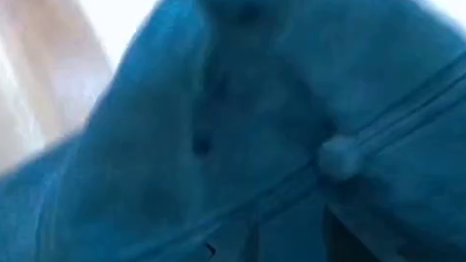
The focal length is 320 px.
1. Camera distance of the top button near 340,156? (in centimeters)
11.3
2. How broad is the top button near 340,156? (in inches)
0.6
